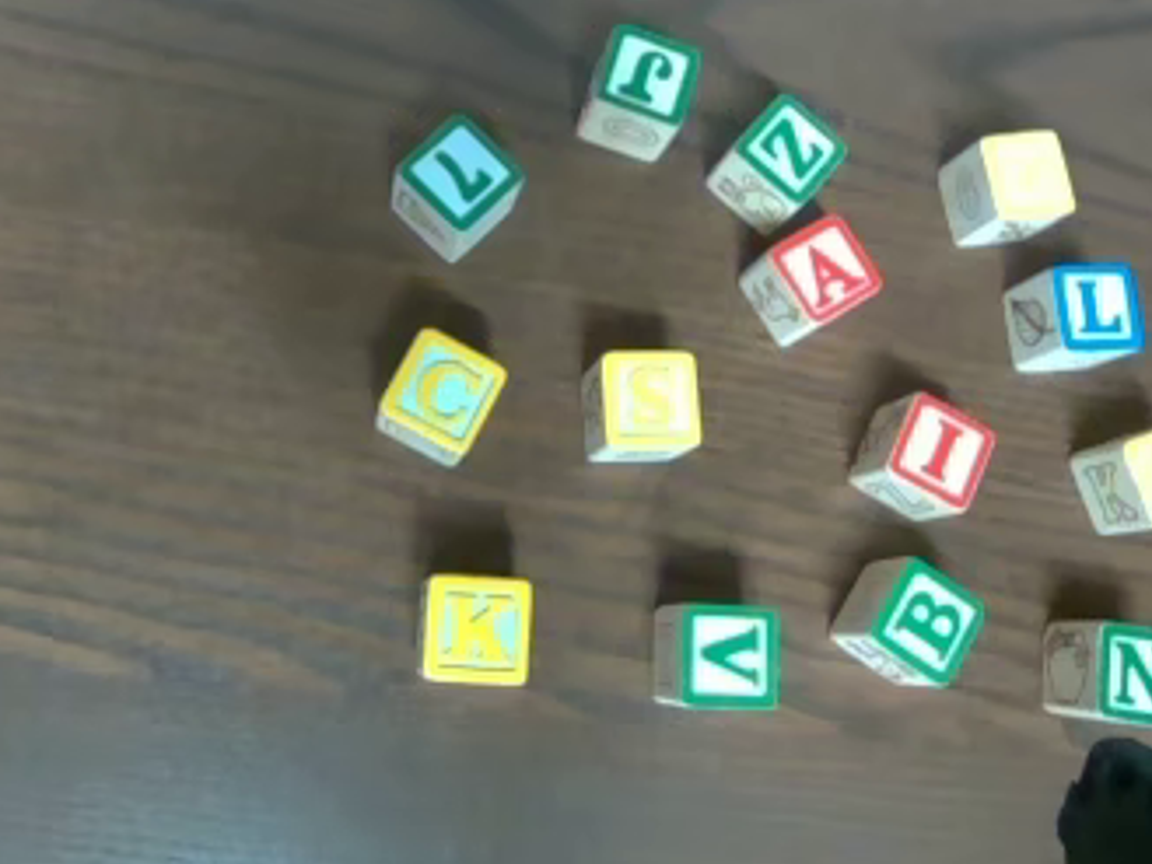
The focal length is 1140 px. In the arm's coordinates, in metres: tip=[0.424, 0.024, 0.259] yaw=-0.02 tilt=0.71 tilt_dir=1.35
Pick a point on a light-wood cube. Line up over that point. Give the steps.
Light-wood cube: pixel (1150, 484)
Spot straight below the gripper: (359, 709)
Error right in the image ≈ 0.254 m
Error up in the image ≈ 0.072 m
Image right, in the arm's axes = (cos(yaw), sin(yaw)) = (cos(-0.02), sin(-0.02)) = (1.000, -0.020)
Image up, in the arm's axes = (-sin(yaw), cos(yaw)) = (0.020, 1.000)
Move = error right × image right + error up × image up = 0.254 × (1.000, -0.020) + 0.072 × (0.020, 1.000) = (0.255, 0.067) m
New position = tip + move = (0.424, 0.024) + (0.255, 0.067) = (0.679, 0.091) m
Length of the move = √(0.255² + 0.067²) = 0.264 m
Lined up already (within 0.02 m)? 0.264 ≥ 0.02, so no
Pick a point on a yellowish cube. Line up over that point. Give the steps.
Yellowish cube: pixel (474, 606)
Spot straight below the gripper: (359, 709)
Error right in the image ≈ 0.031 m
Error up in the image ≈ 0.030 m
Image right, in the arm's axes = (cos(yaw), sin(yaw)) = (cos(-0.02), sin(-0.02)) = (1.000, -0.020)
Image up, in the arm's axes = (-sin(yaw), cos(yaw)) = (0.020, 1.000)
Move = error right × image right + error up × image up = 0.031 × (1.000, -0.020) + 0.030 × (0.020, 1.000) = (0.032, 0.029) m
New position = tip + move = (0.424, 0.024) + (0.032, 0.029) = (0.456, 0.053) m
Length of the move = √(0.032² + 0.029²) = 0.043 m
Lined up already (within 0.02 m)? 0.043 ≥ 0.02, so no
